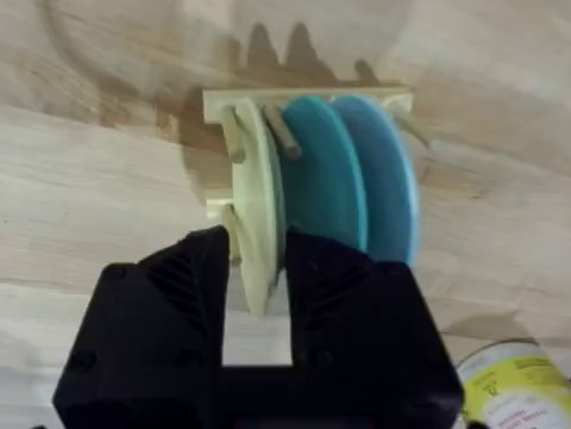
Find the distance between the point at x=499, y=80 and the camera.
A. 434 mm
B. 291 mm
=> B
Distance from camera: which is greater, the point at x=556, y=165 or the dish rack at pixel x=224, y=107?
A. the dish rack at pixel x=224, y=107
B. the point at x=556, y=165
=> B
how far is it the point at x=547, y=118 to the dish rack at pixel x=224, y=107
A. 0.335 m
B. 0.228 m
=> B
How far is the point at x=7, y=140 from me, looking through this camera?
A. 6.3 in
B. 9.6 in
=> B
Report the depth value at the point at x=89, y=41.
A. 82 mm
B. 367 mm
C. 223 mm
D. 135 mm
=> C
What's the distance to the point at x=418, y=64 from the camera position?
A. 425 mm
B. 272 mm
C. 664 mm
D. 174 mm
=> B
